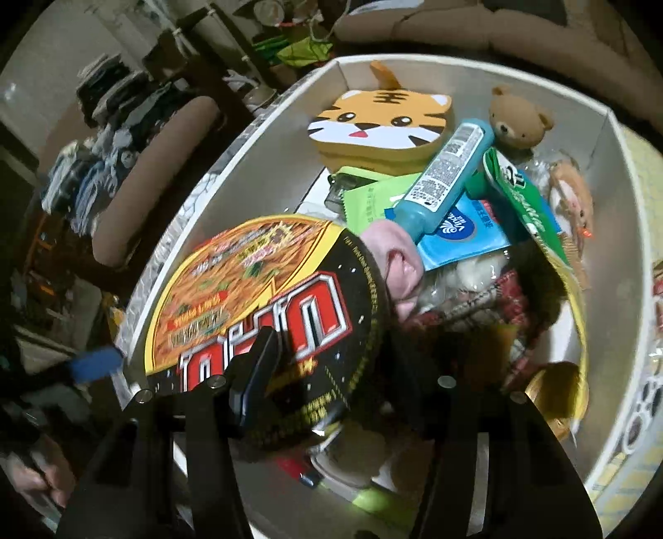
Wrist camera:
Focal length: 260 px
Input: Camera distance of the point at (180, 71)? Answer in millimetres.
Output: 622 millimetres
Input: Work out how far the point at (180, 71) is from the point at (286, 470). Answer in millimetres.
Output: 1140 millimetres
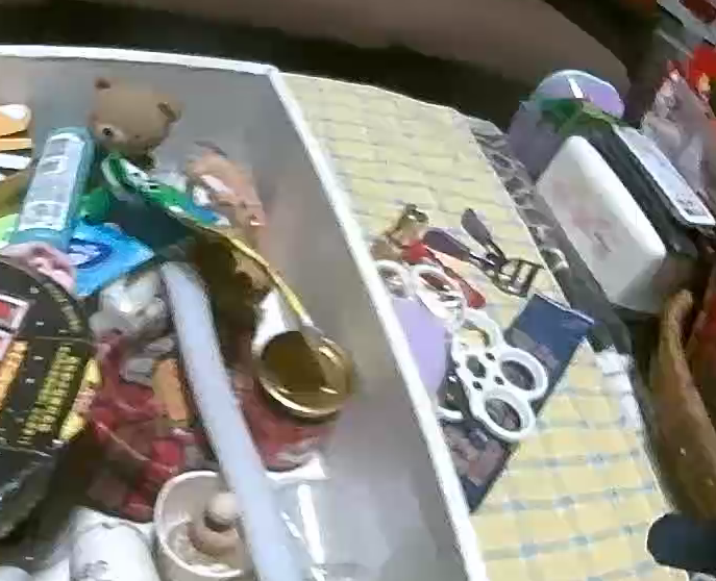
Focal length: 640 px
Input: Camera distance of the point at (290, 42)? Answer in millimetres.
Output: 1103 millimetres
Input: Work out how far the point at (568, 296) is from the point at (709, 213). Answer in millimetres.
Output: 161 millimetres
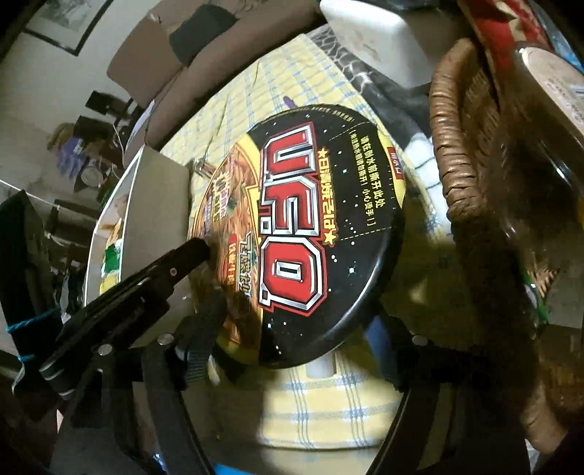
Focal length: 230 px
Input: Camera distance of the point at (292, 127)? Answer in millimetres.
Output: 126 millimetres
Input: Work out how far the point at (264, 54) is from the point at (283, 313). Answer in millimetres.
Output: 927 millimetres
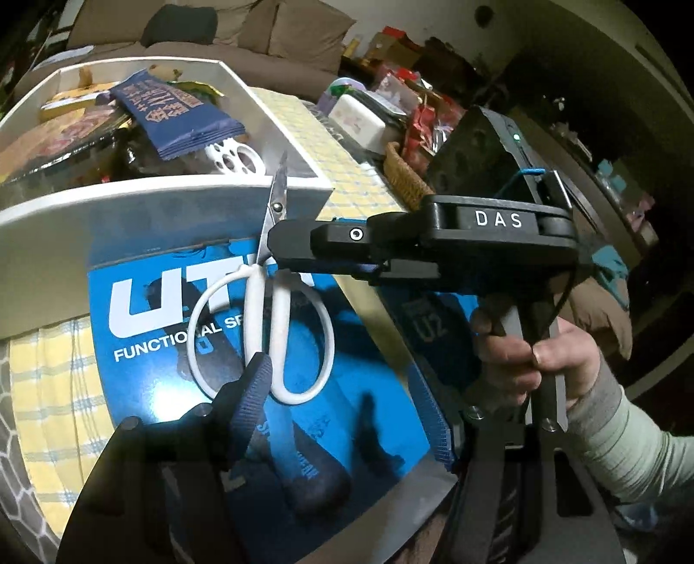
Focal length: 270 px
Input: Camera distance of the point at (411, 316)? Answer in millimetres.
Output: 211 millimetres
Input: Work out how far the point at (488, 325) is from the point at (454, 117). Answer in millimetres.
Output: 712 millimetres
